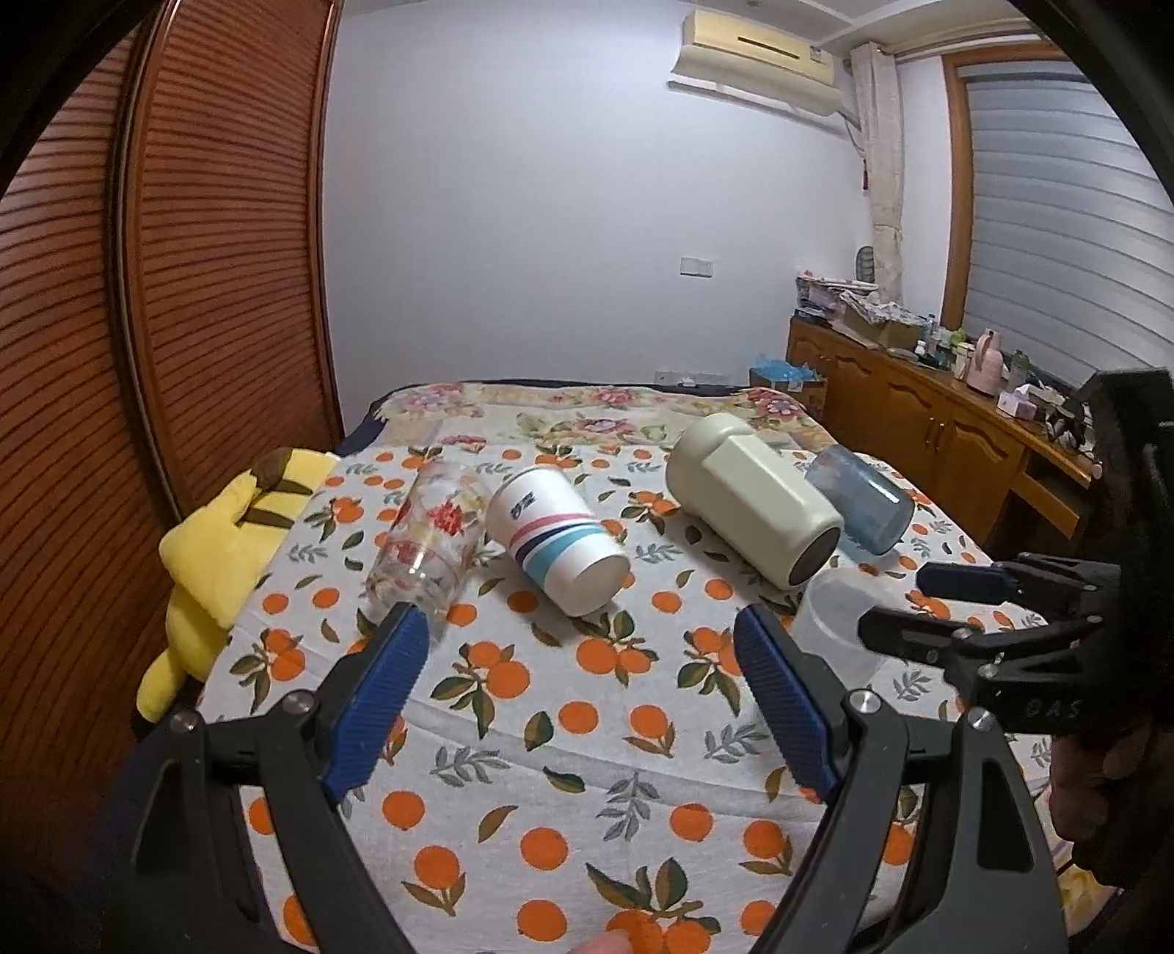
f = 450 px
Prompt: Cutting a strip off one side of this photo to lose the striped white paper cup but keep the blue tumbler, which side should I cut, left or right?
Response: left

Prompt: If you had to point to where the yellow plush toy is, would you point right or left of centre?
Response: left

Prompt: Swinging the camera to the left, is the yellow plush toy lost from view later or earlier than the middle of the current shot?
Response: later

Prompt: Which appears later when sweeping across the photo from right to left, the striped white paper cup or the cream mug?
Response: the striped white paper cup

